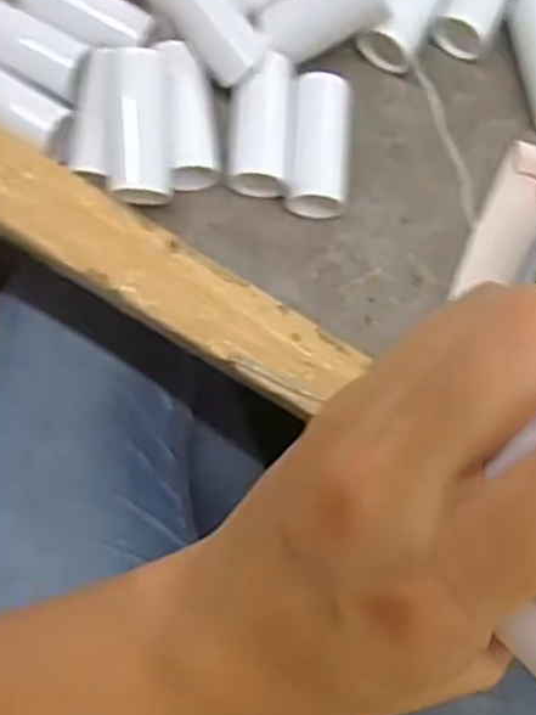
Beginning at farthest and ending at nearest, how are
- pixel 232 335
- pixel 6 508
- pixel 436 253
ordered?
1. pixel 6 508
2. pixel 436 253
3. pixel 232 335

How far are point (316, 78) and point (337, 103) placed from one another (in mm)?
12

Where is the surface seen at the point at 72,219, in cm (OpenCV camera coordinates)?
(-6.5, -4.5, 29.6)

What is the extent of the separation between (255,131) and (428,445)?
193 millimetres

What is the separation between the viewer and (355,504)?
6.01 inches

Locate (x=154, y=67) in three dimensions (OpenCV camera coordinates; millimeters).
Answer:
(-37, -96, 305)

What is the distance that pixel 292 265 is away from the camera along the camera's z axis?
31.7 cm

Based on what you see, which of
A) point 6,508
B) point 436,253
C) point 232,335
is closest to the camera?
point 232,335

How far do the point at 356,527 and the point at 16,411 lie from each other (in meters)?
0.356

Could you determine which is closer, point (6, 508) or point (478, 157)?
point (478, 157)

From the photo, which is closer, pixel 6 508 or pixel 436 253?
pixel 436 253

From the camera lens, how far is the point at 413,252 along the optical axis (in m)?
0.319

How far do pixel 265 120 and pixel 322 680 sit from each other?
21.4 centimetres

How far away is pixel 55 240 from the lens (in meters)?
0.296

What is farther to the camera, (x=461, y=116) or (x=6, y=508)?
(x=6, y=508)

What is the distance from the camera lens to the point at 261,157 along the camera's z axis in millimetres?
312

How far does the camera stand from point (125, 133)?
0.297 m

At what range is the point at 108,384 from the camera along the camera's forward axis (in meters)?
0.481

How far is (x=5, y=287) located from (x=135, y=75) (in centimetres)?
26.6

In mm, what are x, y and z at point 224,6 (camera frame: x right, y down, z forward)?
(-13, -119, 310)

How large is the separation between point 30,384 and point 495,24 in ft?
0.995

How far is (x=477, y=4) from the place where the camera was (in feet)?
1.067

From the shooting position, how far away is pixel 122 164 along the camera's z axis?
29.6 cm
